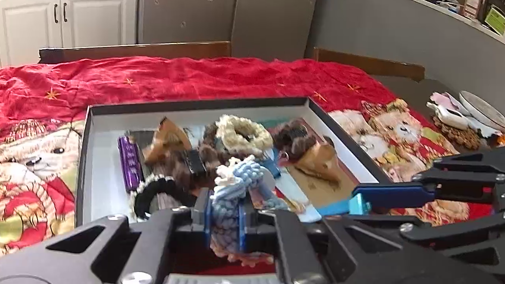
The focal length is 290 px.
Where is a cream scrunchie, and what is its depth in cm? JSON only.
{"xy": [261, 140], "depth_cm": 33.0}
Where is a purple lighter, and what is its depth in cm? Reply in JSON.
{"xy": [129, 156], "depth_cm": 30.2}
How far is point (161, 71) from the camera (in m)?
0.517
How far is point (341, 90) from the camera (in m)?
0.560
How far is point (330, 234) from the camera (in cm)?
8.7
